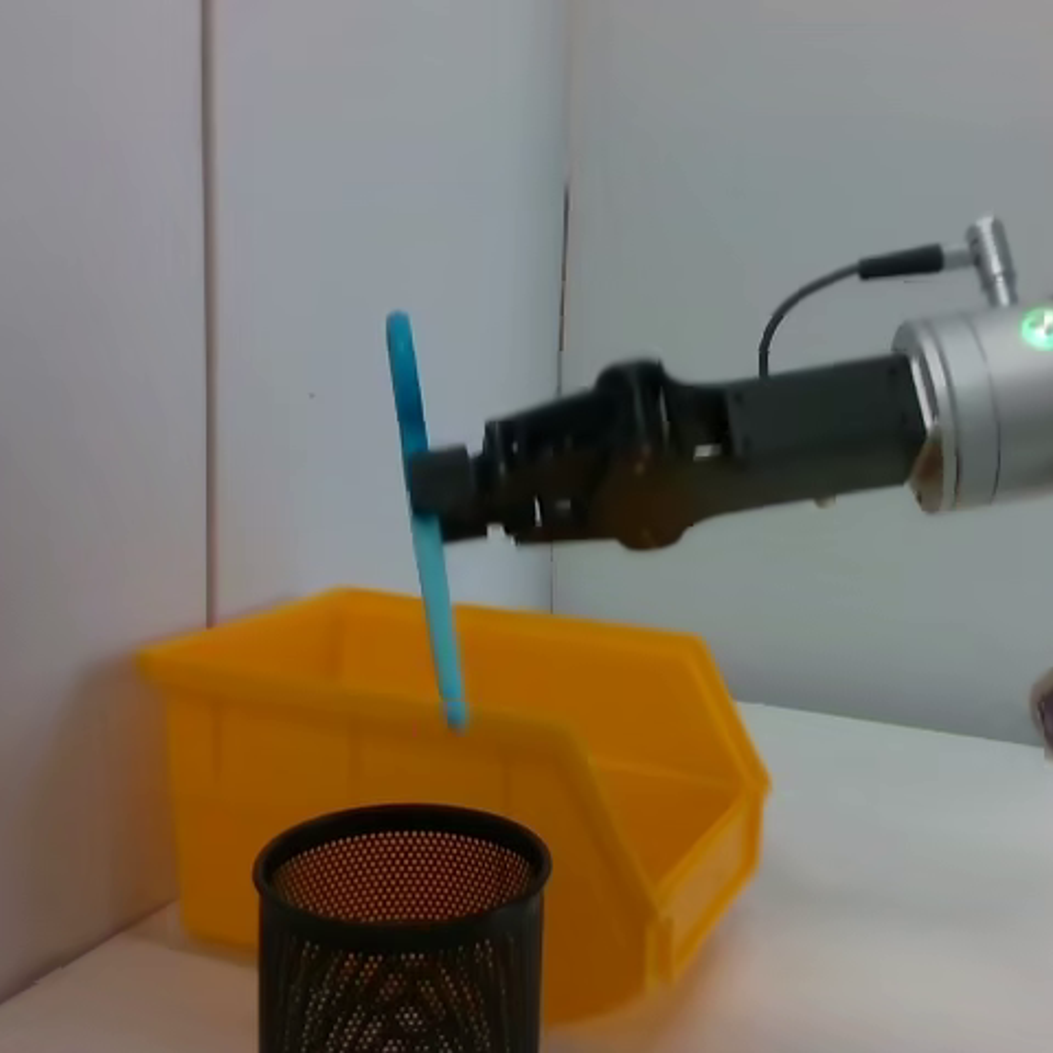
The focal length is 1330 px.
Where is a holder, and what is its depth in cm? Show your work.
Pixel: (404, 933)
Endpoints: (259, 927), (542, 927)
Apparent size = 542 − 259 = 283 px
Actual size ≈ 7.5 cm
Depth = focal length × actual size ÷ apparent size = 1330 × 7.5 ÷ 283 = 35.2 cm
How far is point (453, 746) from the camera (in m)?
0.47
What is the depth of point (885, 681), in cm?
89.0
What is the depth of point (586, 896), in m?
0.45
